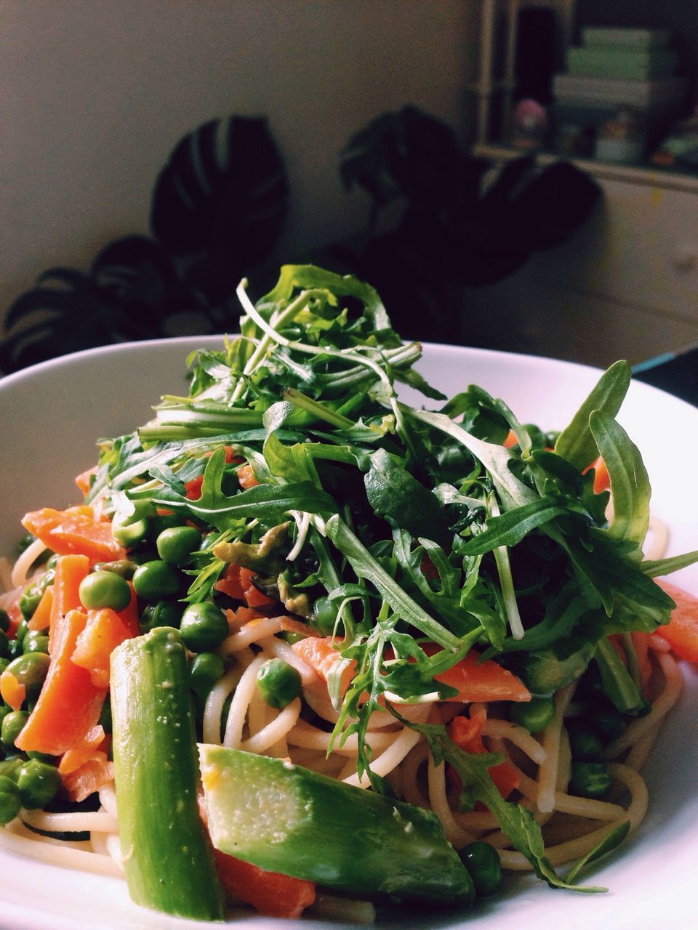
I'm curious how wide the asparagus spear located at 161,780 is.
I'd say 0.015 m.

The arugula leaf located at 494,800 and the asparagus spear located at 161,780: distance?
Estimated: 0.064 m.

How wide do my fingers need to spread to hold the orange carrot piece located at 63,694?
About 0.013 m, judging by the image.

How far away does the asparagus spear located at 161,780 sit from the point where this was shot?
0.251 m, roughly.

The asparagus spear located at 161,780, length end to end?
Approximately 0.053 m.

